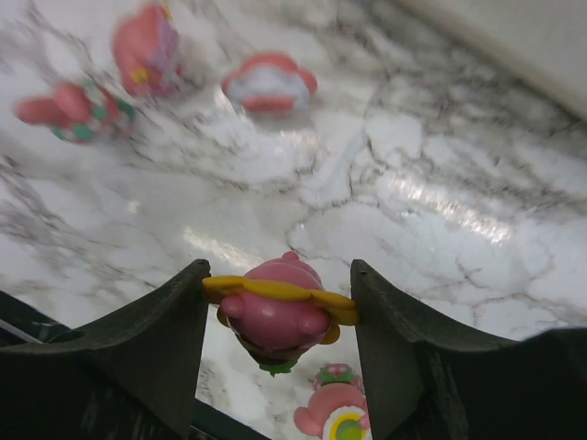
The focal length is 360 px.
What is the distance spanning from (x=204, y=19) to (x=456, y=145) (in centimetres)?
20.6

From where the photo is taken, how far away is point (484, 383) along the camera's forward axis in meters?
0.05

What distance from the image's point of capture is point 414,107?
0.851 ft

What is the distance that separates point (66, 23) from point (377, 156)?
25.7 centimetres

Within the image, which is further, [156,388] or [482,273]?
[482,273]

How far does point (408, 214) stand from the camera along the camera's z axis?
26.6cm

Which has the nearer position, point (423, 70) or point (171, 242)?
point (423, 70)

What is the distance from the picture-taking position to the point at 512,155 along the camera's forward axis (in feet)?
0.84

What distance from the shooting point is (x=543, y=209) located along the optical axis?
259 millimetres

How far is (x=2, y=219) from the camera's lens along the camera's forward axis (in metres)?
0.29

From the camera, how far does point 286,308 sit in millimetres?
119

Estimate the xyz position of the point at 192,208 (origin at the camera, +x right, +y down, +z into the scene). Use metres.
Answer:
(-0.080, -0.010, 0.278)

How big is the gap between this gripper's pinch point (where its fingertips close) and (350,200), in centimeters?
13.3

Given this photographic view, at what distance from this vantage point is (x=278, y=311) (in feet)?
0.39

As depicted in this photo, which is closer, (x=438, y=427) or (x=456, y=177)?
(x=438, y=427)

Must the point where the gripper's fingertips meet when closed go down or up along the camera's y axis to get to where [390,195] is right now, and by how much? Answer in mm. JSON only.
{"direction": "up", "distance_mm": 39}

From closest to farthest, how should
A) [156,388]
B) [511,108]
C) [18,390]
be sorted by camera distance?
[18,390] < [156,388] < [511,108]

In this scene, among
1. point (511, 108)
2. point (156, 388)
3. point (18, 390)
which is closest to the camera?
point (18, 390)

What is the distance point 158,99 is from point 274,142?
95 mm

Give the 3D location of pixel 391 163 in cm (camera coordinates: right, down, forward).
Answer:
(7.0, -4.3, 26.4)

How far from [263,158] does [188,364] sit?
18.6 centimetres

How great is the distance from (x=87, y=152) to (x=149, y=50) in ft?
0.36

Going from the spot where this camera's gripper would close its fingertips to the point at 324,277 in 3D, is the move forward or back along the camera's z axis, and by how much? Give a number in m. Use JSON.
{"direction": "forward", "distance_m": 0.126}

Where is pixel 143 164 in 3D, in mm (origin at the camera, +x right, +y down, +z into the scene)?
(-118, -44, 278)

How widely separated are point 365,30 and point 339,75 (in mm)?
36

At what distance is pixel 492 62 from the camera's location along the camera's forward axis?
0.828ft

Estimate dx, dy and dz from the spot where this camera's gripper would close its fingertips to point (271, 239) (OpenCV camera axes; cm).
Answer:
(-1.3, -0.6, 12.7)
